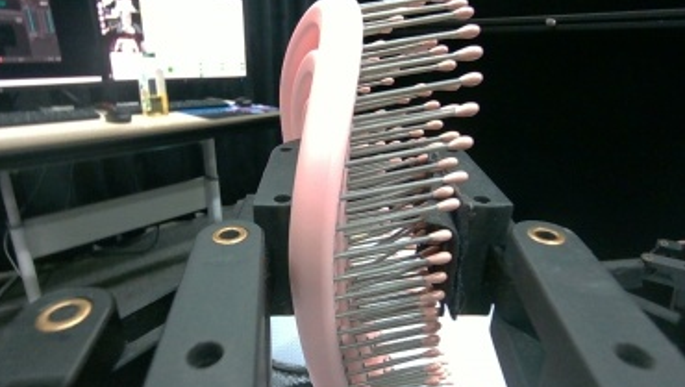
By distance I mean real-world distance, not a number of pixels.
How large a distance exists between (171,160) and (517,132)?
5.121 ft

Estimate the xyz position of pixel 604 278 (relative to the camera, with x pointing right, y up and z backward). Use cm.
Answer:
(4.3, -1.4, -6.6)

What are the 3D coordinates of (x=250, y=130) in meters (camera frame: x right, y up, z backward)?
(-0.299, 0.205, -1.306)

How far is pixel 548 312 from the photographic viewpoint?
2.43 inches

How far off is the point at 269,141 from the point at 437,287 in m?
2.490

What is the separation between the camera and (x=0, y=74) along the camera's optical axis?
1.226 m

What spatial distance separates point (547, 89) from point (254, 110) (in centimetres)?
98.5

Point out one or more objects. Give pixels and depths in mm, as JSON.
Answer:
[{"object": "brush", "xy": [321, 197], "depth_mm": 77}]

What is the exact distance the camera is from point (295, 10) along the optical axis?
2.404m

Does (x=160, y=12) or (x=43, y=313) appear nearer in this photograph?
(x=43, y=313)

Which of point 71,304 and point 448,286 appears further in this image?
point 448,286

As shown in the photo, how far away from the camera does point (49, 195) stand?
62.86 inches

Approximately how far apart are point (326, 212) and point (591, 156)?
1.102 meters

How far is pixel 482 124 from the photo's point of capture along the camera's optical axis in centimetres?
115.6

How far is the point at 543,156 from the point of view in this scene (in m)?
1.061

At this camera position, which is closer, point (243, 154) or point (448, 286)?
point (448, 286)

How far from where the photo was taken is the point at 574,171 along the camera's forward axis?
1018mm

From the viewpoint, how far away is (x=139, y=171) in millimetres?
1850
